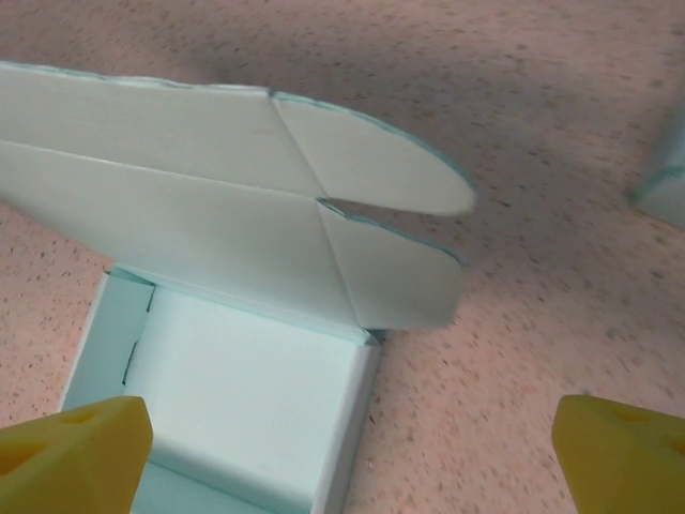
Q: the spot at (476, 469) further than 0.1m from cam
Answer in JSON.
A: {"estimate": true}
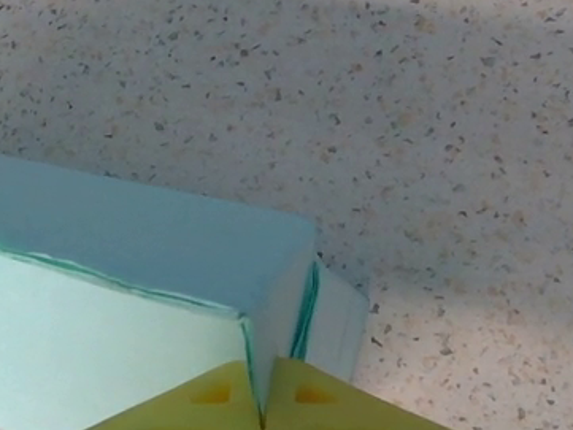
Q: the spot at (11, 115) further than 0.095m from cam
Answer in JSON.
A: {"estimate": true}
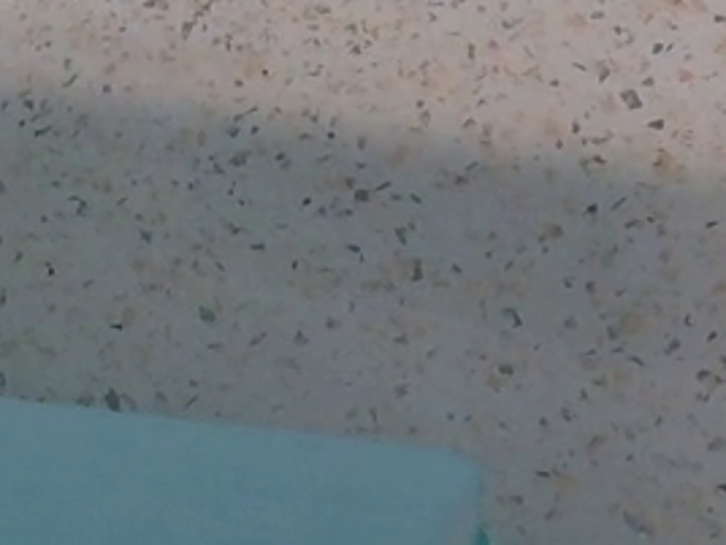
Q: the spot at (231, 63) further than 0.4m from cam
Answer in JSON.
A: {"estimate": false}
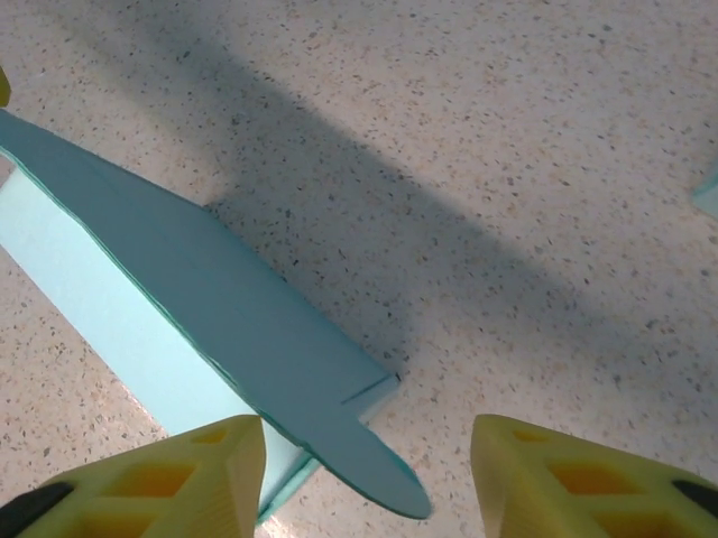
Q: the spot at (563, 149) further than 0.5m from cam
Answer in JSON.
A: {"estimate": false}
